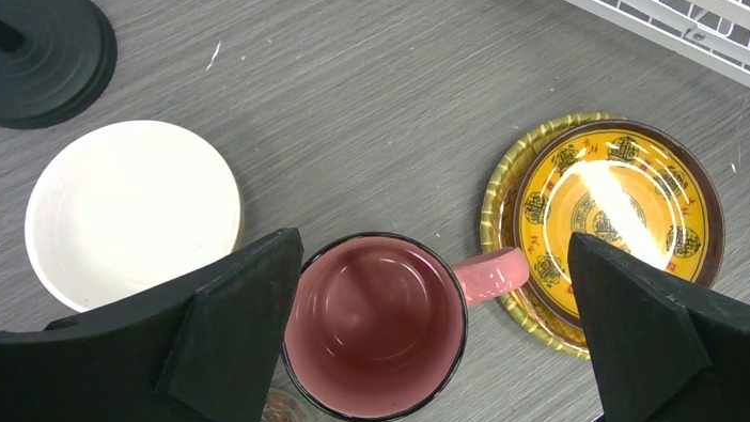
Right now, the mug located at 376,325 is 18.9 centimeters from the gripper tips.
The lateral offset of the white bowl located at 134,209 from the gripper fingertips is 19.3 centimeters left.
Depth-wise, along the approach, the white bowl lies in front of the fingers by 9.6 centimeters.
